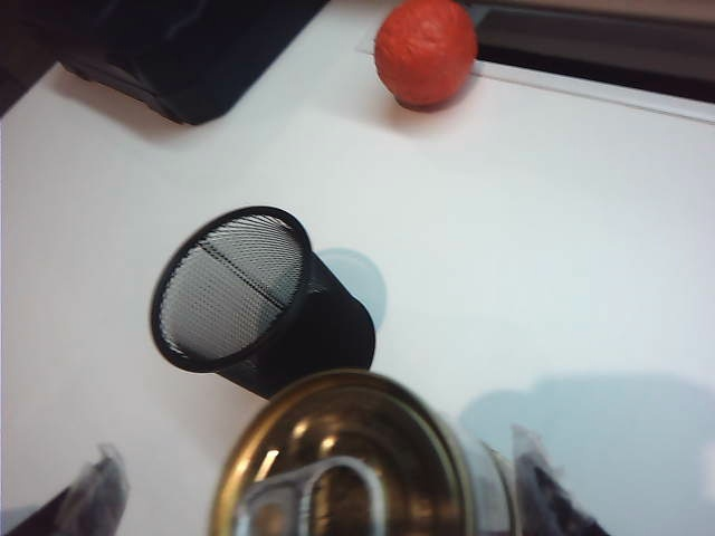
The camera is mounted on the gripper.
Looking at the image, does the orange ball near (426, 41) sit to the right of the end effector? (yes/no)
Yes
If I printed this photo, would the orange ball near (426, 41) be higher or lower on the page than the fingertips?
Higher
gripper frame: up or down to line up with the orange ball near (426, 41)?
Up
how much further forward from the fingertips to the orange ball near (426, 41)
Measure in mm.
About 312 millimeters
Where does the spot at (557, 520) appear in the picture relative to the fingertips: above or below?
Below
